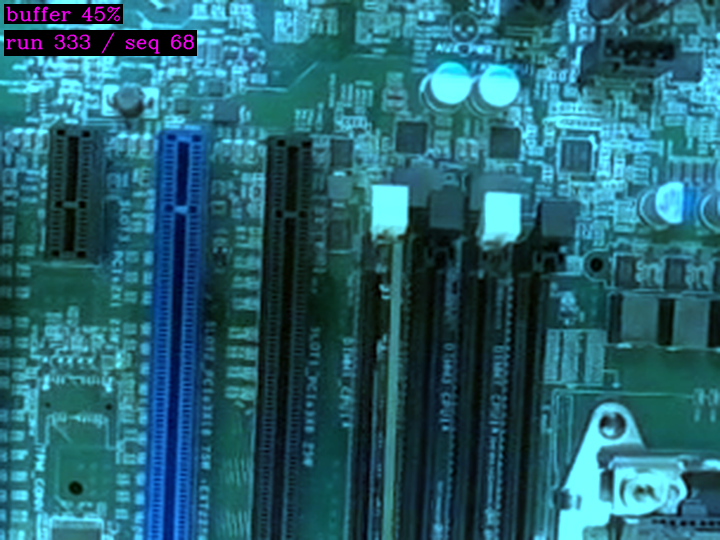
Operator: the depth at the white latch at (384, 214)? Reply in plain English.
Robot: It's about 171 millimetres away.
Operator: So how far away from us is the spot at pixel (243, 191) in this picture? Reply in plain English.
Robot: 186 millimetres from the camera.
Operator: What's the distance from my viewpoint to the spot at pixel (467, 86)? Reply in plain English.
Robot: The spot at pixel (467, 86) sits about 184 millimetres away.
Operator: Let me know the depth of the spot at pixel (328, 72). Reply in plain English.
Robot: The depth is 189 millimetres.
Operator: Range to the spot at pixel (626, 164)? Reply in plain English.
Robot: Maybe 195 millimetres.
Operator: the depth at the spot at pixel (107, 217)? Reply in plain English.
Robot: 183 millimetres.
